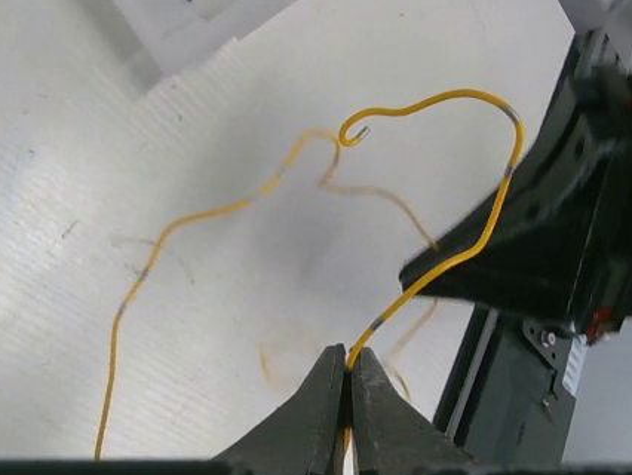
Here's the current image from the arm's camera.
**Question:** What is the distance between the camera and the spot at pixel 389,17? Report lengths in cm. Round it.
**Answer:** 44cm

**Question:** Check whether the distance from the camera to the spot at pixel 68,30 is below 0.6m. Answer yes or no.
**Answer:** yes

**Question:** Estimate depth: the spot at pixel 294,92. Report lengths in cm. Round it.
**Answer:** 37cm

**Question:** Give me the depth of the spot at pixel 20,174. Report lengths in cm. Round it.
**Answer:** 27cm

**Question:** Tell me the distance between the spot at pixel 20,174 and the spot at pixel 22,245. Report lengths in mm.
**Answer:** 32mm

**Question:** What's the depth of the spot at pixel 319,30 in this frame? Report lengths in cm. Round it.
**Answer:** 39cm

